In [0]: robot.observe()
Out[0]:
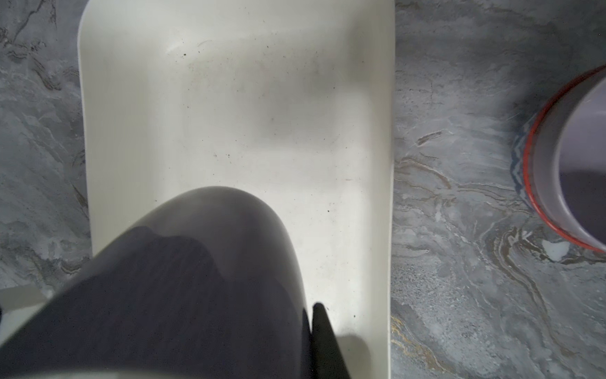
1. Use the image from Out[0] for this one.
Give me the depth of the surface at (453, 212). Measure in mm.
226
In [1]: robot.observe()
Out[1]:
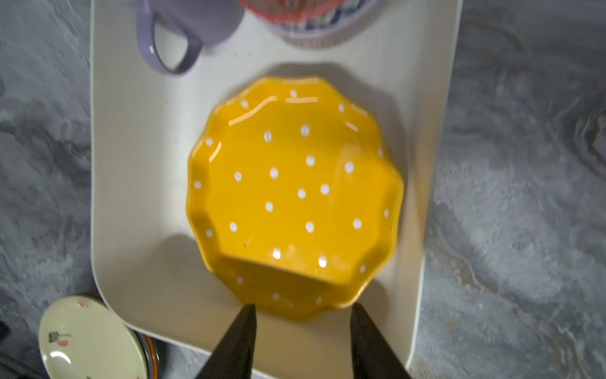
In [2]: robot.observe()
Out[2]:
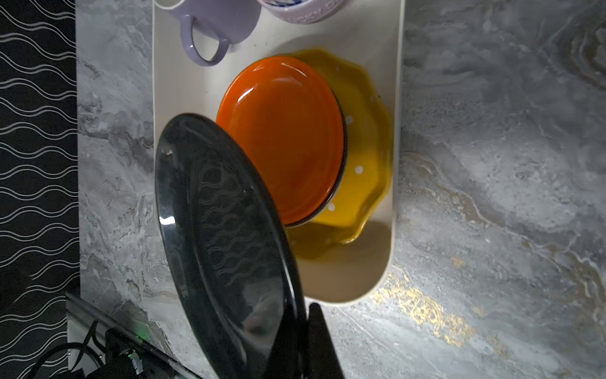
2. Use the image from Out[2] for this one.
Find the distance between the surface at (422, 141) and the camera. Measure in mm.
209
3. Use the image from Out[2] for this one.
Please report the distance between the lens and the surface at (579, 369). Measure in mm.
173
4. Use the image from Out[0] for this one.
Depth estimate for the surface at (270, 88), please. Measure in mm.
246
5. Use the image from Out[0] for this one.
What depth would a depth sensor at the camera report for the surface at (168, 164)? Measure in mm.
274
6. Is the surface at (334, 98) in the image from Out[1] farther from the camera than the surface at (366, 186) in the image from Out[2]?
No
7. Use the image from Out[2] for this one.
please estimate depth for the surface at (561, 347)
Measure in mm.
177
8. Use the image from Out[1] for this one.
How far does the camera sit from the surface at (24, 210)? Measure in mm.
344
